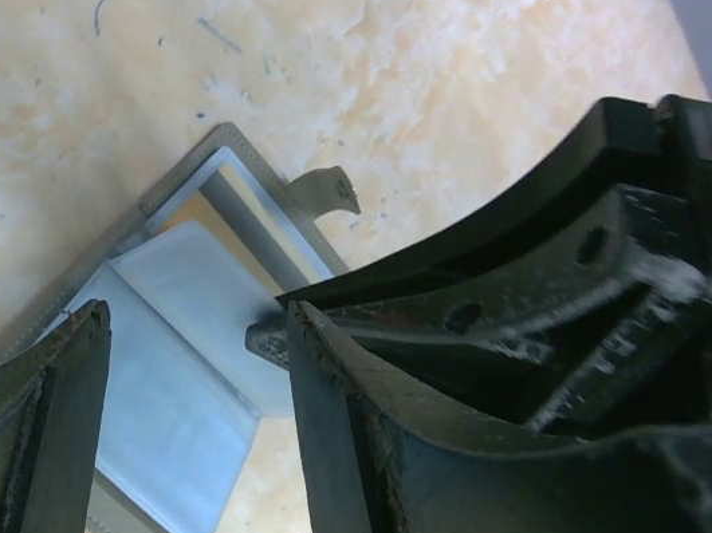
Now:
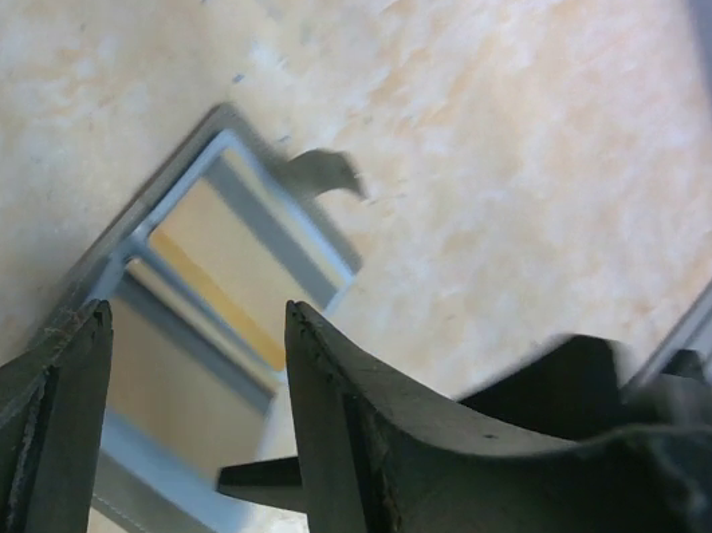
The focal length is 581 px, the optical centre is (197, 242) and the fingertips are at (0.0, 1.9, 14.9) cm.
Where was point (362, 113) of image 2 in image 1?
[333, 136]
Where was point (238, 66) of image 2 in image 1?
[199, 103]
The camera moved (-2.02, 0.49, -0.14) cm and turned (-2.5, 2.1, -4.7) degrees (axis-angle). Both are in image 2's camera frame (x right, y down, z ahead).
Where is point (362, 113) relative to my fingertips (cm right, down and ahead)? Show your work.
Match in image 1: (333, 136)
Lens distortion: small
With the camera's turn undone = (333, 136) rotated by (2.5, -2.1, 4.7) degrees = (321, 121)
Disparity in x = 321 - 362 = -41 px
Pixels from centre = 321 - 197 = 124 px
Depth = (focal length * move right - pixels from centre * move ahead) / disparity = (581 * (-2.02) - 124 * (-0.14)) / (-41) = (-1173.62 - (-17.36)) / (-41) = -1156.26 / (-41) = 28.2 cm
Right of the camera = (x - centre x) * depth / focal length = (362 - 197) * 28.2 / 581 = 8.0 cm
Down from the camera = (y - centre y) * depth / focal length = (113 - 242) * 28.2 / 581 = -6.3 cm
Offset = (right, down, depth) - fingertips = (8.0, -6.3, 28.2) - (0.0, 1.9, 14.9) = (8.0, -8.2, 13.3) cm
Would the fingertips close on that exact spot? no
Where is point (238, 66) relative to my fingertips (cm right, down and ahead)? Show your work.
Match in image 1: (199, 103)
Lens distortion: small
With the camera's turn undone = (199, 103) rotated by (2.5, -2.1, 4.7) degrees = (190, 76)
Disparity in x = 190 - 238 = -48 px
Pixels from centre = 190 - 197 = -7 px
Depth = (focal length * move right - pixels from centre * move ahead) / disparity = (581 * (-2.02) - (-7) * (-0.14)) / (-48) = (-1173.62 - 0.98) / (-48) = -1174.6 / (-48) = 24.5 cm
Right of the camera = (x - centre x) * depth / focal length = (238 - 197) * 24.5 / 581 = 1.7 cm
Down from the camera = (y - centre y) * depth / focal length = (66 - 242) * 24.5 / 581 = -7.4 cm
Offset = (right, down, depth) - fingertips = (1.7, -7.4, 24.5) - (0.0, 1.9, 14.9) = (1.7, -9.3, 9.6) cm
Would the fingertips close on that exact spot? no
